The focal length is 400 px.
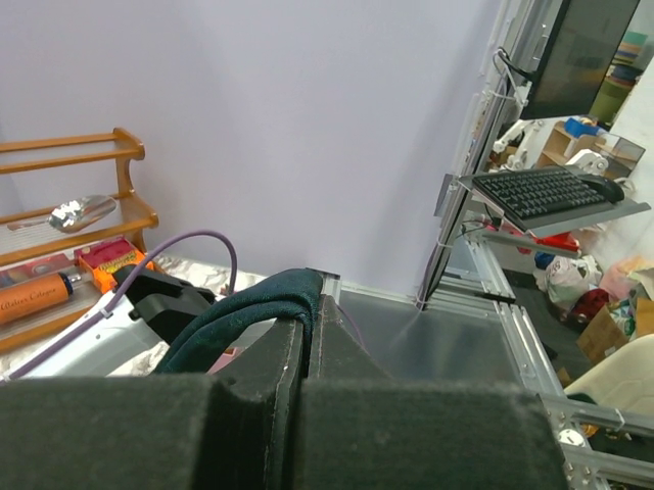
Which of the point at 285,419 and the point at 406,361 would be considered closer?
the point at 285,419

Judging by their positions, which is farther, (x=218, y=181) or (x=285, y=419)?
(x=218, y=181)

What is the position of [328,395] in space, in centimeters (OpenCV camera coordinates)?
(0.0, 1.2, 3.2)

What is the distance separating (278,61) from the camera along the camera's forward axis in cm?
79.8

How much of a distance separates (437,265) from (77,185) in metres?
0.886

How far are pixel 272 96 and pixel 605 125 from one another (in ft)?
11.059

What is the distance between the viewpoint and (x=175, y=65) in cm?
81.4

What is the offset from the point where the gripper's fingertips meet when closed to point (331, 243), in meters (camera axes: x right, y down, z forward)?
(0.011, -0.035, 0.845)

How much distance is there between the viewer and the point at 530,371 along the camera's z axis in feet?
2.887

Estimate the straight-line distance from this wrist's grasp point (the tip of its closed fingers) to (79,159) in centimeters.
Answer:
71.5

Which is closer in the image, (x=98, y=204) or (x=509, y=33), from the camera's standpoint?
(x=509, y=33)

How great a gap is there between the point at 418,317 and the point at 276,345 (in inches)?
36.01

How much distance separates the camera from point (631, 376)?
117.3 centimetres

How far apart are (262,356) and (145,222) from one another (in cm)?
80.0

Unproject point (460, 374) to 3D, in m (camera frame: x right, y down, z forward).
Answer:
(0.275, 0.262, 0.839)

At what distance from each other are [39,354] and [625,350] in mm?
1427

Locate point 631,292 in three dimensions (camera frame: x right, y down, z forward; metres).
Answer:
(1.680, 0.238, 2.207)

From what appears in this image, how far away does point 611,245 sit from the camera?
9.220ft

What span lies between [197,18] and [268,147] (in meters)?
0.278

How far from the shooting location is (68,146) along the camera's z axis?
29.77 inches

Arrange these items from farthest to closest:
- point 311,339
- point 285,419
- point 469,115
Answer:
point 469,115
point 311,339
point 285,419

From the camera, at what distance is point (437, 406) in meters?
0.031

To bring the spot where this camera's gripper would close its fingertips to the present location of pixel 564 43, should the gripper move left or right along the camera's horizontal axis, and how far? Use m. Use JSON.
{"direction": "right", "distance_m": 0.349}

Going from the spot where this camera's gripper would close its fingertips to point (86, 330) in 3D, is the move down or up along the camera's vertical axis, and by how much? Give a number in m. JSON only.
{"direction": "down", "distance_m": 0.061}

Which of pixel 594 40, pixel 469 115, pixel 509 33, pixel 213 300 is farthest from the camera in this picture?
pixel 469 115

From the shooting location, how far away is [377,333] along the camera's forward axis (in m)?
0.896

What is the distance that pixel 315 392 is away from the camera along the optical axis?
0.032m
